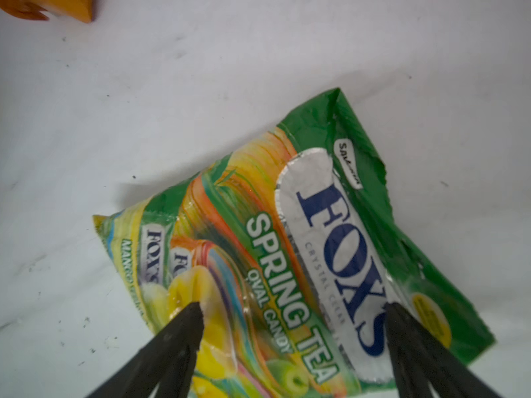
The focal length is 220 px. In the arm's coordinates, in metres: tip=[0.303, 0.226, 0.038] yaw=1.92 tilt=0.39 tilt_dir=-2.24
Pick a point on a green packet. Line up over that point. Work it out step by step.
Green packet: pixel (274, 239)
Where the gripper would land: (294, 317)
Offset right in the picture ≈ -0.007 m
Offset up in the picture ≈ 0.032 m
Picture right, in the arm's axes = (cos(yaw), sin(yaw)) = (cos(1.92), sin(1.92)) = (-0.342, 0.940)
Picture up, in the arm's axes = (-sin(yaw), cos(yaw)) = (-0.940, -0.342)
Move = offset right × picture right + offset up × picture up = -0.007 × (-0.342, 0.940) + 0.032 × (-0.940, -0.342) = (-0.028, -0.018) m
Target = tip + move = (0.303, 0.226) + (-0.028, -0.018) = (0.275, 0.208) m
Distance to move = √((-0.028)² + (-0.018)²) = 0.033 m
Lined up to begin with (within 0.02 m)? 0.033 ≥ 0.02, so no
